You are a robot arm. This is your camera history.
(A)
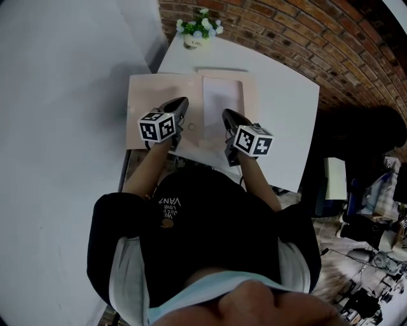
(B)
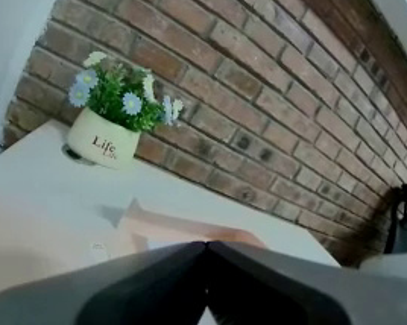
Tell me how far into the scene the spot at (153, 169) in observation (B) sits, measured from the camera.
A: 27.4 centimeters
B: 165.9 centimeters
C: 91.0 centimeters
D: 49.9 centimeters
D
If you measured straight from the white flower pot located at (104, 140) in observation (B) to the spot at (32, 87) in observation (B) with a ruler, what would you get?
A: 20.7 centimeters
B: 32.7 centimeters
A
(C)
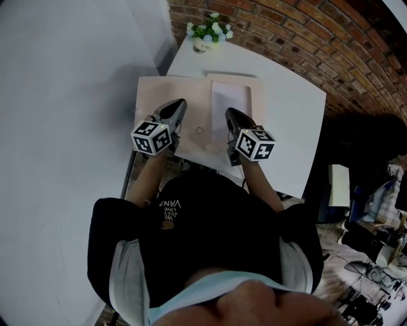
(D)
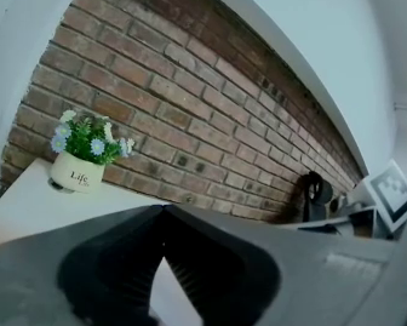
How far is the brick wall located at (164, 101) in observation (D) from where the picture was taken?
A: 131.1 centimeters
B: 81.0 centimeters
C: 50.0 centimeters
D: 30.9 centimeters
C
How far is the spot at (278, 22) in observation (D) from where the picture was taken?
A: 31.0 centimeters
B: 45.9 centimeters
B
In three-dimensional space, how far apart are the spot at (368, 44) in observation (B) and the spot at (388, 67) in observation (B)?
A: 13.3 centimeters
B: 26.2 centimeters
A
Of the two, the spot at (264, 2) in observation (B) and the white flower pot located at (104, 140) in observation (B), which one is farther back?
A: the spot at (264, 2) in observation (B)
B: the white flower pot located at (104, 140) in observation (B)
A
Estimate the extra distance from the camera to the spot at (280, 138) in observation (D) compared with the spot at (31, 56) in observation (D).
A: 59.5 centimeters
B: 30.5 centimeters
A
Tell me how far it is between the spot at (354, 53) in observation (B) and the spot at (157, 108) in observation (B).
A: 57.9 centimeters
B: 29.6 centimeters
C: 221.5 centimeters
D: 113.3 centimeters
A
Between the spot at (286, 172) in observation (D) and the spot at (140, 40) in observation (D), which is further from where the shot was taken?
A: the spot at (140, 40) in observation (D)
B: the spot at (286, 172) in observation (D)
B
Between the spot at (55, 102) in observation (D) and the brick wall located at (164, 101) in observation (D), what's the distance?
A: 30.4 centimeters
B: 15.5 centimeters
A
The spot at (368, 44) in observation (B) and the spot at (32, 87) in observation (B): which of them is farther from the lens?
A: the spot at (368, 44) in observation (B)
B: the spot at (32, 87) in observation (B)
A
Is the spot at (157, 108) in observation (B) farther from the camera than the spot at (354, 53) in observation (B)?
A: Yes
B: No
B
